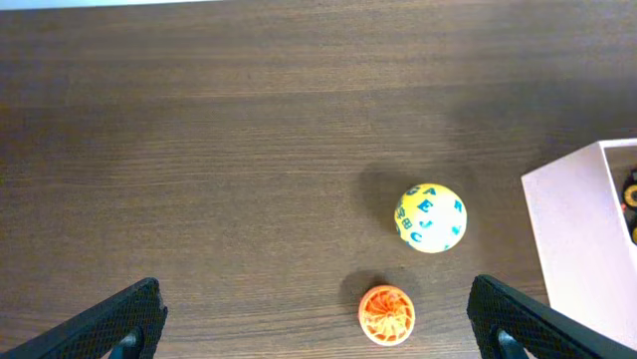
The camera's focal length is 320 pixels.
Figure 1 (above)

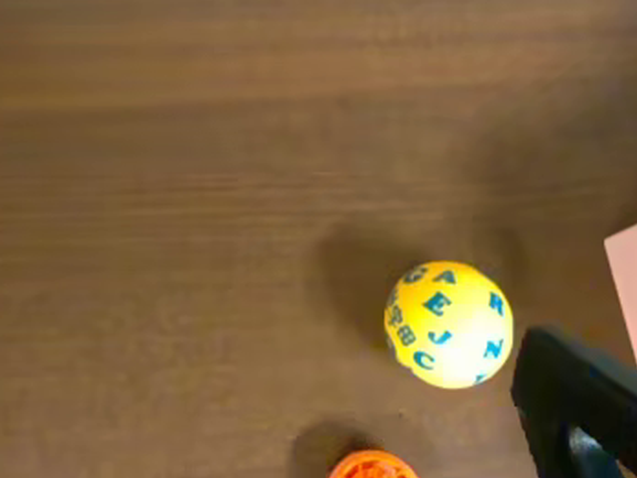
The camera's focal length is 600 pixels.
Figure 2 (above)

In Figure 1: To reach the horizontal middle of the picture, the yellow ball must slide left.
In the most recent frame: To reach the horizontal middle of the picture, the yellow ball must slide left.
